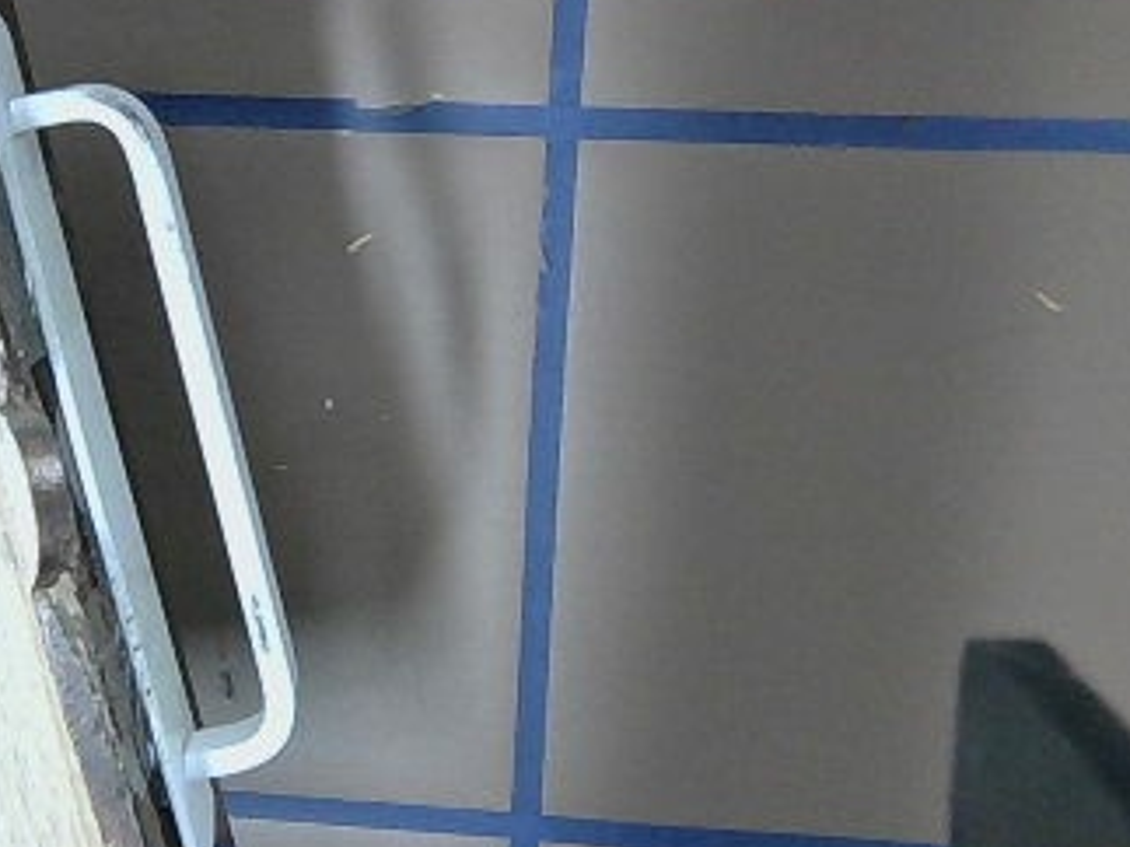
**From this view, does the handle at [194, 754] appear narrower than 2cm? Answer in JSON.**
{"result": false}

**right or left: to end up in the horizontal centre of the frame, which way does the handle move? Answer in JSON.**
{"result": "right"}

